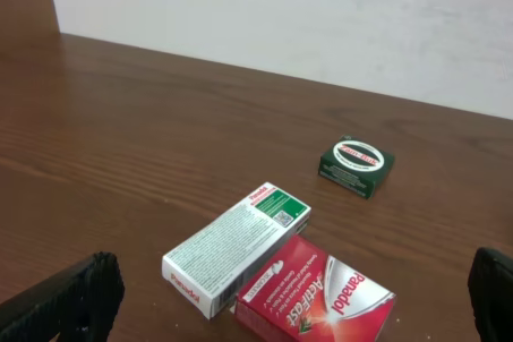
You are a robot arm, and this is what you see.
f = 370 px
viewer distance to the dark green box: 38.3 centimetres
the dark green box span across: 6.5 centimetres
